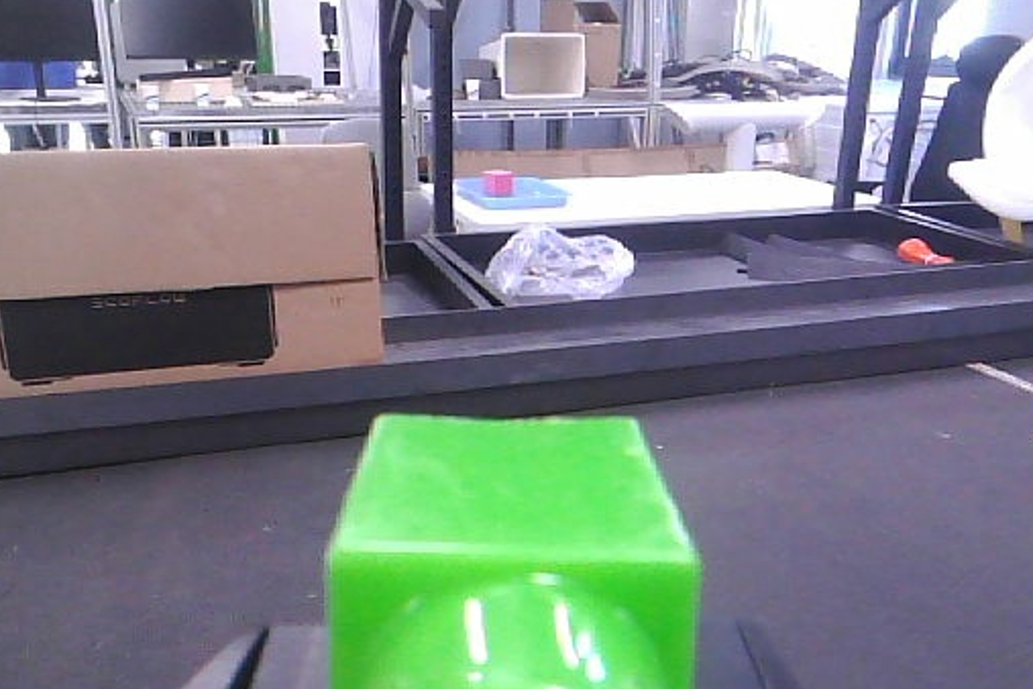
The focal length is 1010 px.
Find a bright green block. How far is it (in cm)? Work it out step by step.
Pixel: (514, 567)
Opposite edges: (333, 675), (691, 675)
Span in the image = 691 − 333 = 358 px
True span ≈ 3.3 cm
Depth = focal length × true span / span in the image = 1010 × 3.3 / 358 = 9.3 cm
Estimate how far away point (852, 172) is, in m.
2.162
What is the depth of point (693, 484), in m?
0.925
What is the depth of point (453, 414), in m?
1.029
